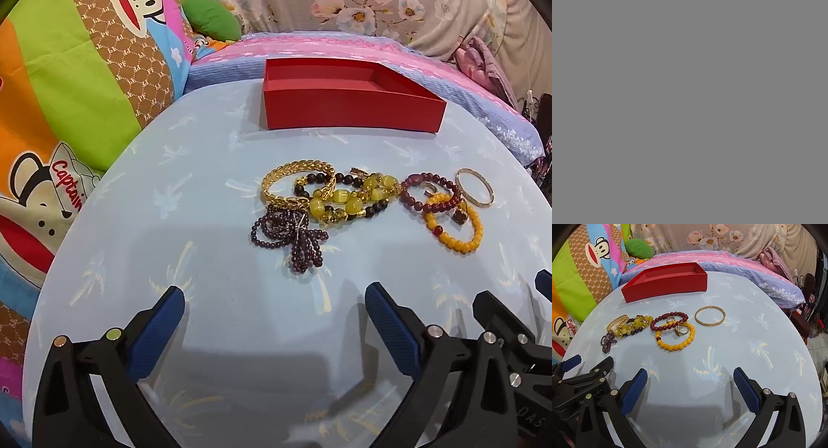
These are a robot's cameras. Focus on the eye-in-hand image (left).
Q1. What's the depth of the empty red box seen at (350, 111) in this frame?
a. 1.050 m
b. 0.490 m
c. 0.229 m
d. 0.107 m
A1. c

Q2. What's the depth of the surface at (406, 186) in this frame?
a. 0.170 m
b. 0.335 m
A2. a

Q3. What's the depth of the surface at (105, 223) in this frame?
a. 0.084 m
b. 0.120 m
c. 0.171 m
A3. c

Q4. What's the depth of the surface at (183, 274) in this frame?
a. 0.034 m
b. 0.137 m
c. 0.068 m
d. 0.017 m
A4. b

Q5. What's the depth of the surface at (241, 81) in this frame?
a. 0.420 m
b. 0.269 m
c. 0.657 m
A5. a

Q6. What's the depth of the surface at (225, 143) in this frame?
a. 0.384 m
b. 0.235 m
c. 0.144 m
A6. b

